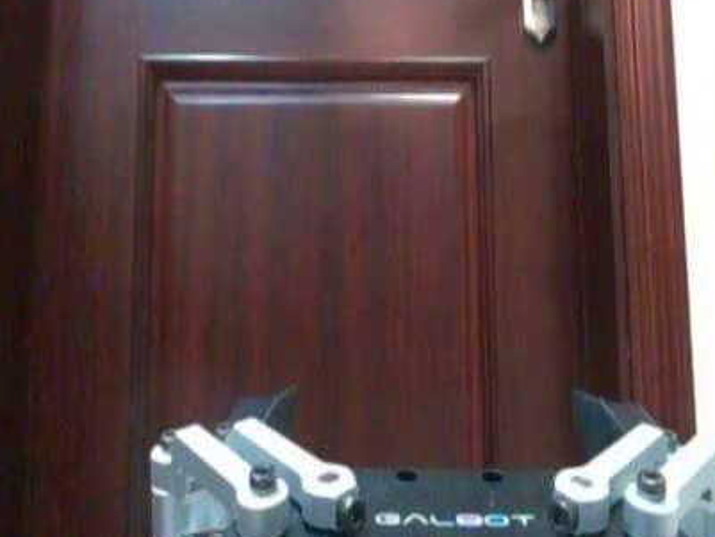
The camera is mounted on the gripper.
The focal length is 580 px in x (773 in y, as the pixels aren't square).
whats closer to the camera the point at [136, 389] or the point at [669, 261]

The point at [669, 261].

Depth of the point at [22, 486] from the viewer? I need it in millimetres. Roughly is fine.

700 mm.

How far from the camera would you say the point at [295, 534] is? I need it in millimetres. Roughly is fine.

133 mm.

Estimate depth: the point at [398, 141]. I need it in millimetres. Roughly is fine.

733 mm.

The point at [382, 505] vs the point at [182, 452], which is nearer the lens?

The point at [382, 505].

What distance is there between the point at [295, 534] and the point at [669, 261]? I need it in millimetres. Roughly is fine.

590 mm.

